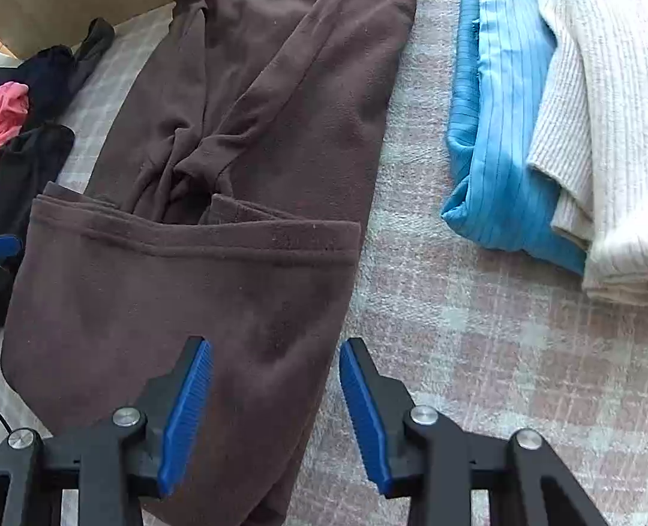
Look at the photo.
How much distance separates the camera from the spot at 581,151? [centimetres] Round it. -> 11
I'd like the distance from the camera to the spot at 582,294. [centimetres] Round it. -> 13
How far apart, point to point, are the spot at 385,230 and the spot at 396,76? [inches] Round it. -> 3
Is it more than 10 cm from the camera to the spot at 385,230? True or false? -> true
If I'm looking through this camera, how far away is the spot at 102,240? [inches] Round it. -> 7
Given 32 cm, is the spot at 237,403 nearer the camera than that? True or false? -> true
